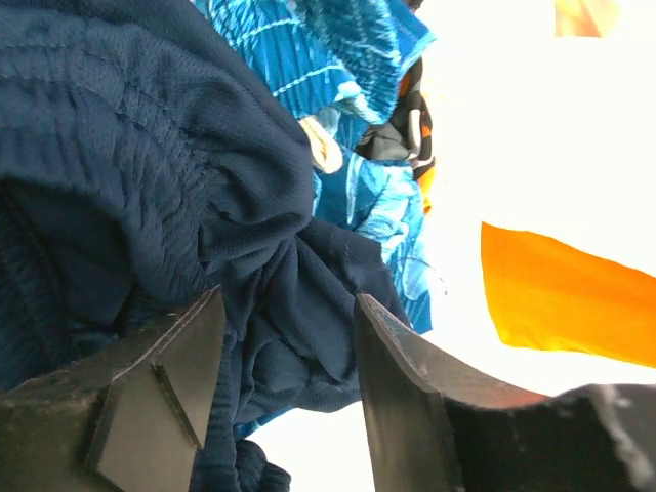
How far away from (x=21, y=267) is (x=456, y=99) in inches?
9.54

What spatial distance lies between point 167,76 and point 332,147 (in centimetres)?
8.7

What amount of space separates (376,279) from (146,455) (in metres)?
0.132

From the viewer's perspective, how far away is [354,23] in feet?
0.567

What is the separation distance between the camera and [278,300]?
7.28 inches

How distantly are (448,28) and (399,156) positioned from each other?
0.311ft

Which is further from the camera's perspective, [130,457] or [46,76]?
[46,76]

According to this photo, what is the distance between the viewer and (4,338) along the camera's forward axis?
0.107 metres

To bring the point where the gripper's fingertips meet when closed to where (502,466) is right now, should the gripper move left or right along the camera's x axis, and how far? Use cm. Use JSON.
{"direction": "right", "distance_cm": 3.2}

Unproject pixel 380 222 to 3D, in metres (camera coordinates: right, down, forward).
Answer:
(0.023, -0.010, 0.202)

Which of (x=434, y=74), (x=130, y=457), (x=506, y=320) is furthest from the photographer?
(x=506, y=320)

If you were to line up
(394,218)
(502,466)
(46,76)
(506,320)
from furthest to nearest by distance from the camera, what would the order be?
(506,320) > (394,218) > (46,76) > (502,466)

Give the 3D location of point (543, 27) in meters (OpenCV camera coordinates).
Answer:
(0.119, -0.122, 0.254)

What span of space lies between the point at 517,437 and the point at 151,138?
0.100 metres

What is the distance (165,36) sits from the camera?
11.0 centimetres

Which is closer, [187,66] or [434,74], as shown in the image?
[187,66]

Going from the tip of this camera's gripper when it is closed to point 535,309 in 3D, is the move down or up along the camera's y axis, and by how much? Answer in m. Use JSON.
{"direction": "down", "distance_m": 0.033}

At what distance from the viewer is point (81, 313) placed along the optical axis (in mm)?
135

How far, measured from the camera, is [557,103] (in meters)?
0.311

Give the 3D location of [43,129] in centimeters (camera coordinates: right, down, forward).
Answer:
(-6.1, -2.5, 9.2)

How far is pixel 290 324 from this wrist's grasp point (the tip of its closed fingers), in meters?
0.040

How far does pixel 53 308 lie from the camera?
0.401 ft

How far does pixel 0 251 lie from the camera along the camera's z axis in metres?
0.105

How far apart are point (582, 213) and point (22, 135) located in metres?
0.325

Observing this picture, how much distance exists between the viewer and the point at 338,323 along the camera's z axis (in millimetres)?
186

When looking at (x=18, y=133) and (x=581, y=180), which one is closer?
(x=18, y=133)

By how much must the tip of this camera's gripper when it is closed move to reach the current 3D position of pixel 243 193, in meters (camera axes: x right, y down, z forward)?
(-0.012, -0.035, -0.010)
